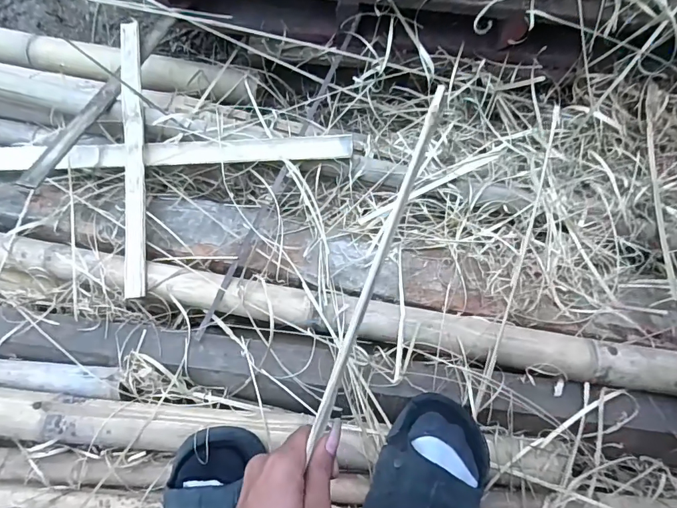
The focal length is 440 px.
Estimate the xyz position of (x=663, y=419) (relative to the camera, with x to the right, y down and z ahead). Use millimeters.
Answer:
(355, 181, 494)

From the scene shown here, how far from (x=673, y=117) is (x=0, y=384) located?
3.625ft

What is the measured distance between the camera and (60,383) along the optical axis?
1.759 ft

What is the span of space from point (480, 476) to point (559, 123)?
61.4 cm

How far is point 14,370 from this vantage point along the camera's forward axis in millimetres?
549

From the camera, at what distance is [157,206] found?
67.2 centimetres

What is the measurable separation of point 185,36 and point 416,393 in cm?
86.2

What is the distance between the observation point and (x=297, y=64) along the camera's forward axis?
82.3 cm

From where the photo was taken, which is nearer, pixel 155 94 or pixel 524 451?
pixel 524 451

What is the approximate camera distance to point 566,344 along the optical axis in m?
0.521

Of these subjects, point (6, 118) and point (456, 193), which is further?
point (6, 118)

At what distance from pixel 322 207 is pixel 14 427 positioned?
0.466 meters

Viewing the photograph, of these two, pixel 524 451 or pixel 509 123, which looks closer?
pixel 524 451

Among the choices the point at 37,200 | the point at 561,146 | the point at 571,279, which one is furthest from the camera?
the point at 561,146

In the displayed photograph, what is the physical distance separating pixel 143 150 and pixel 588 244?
0.640 metres

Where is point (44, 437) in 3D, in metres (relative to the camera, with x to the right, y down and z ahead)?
(-0.341, 0.212, 0.493)

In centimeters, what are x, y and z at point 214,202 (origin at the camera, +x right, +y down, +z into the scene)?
(-19.8, -8.2, 68.8)

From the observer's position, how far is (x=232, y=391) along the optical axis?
55.3cm

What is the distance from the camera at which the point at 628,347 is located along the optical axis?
0.517 m

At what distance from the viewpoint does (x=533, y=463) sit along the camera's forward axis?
1.654 feet

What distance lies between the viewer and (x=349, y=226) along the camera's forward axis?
0.637 metres

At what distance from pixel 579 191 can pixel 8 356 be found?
2.670 ft

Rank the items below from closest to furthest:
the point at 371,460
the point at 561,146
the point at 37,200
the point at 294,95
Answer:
the point at 371,460
the point at 37,200
the point at 561,146
the point at 294,95
